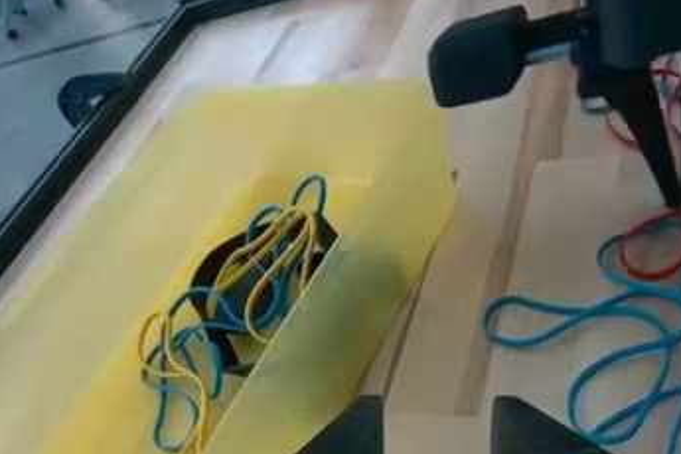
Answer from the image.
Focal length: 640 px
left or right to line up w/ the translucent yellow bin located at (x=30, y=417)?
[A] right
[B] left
[B] left
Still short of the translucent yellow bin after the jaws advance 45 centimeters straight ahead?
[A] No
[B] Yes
[A] No
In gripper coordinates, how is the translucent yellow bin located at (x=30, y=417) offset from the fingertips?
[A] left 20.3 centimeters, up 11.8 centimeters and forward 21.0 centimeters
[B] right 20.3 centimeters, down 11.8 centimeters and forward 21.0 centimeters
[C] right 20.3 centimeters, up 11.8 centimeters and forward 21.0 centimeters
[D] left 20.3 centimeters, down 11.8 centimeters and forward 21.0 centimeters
[D] left 20.3 centimeters, down 11.8 centimeters and forward 21.0 centimeters
